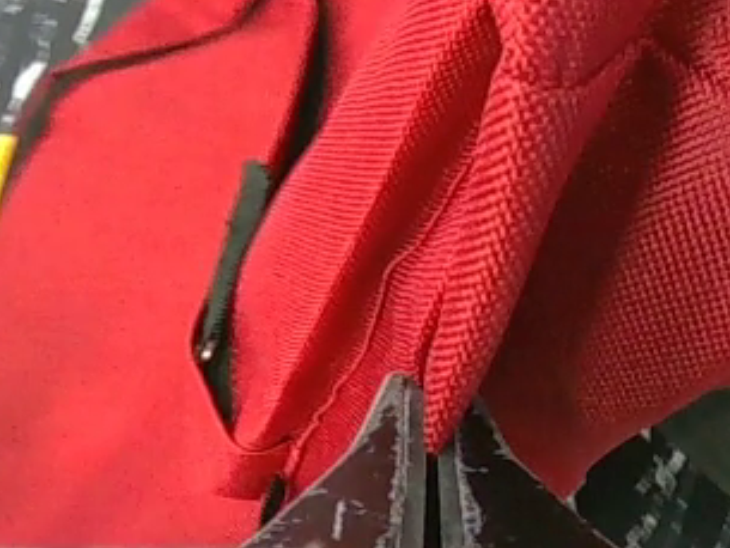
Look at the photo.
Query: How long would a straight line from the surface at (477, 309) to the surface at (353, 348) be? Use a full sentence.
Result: The straight-line distance between the surface at (477, 309) and the surface at (353, 348) is 2.6 inches.
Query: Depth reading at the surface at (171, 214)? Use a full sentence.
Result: The surface at (171, 214) lies at roughly 17.3 inches from the camera.
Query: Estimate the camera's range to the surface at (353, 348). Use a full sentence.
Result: The surface at (353, 348) has a depth from the camera of 7.1 inches.
